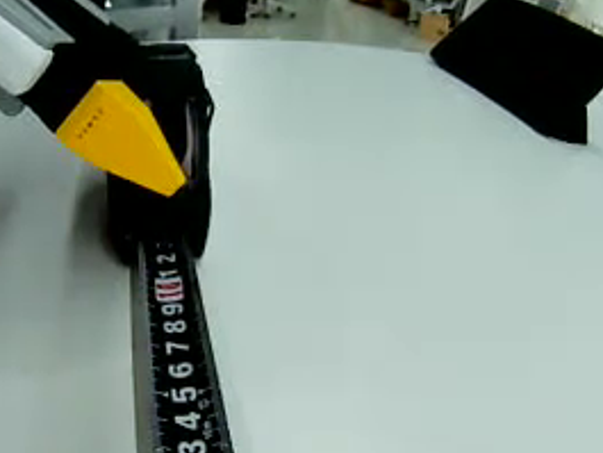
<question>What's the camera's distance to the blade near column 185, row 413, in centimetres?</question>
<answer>12.8 centimetres.</answer>
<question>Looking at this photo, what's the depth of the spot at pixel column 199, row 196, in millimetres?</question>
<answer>213 millimetres.</answer>
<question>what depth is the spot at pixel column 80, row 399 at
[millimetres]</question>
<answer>147 millimetres.</answer>
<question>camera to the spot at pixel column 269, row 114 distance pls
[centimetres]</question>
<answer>36.6 centimetres.</answer>
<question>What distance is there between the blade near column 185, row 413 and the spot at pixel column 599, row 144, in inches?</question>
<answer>20.8 inches.</answer>
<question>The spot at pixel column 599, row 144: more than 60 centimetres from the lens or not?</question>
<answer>Nope.</answer>
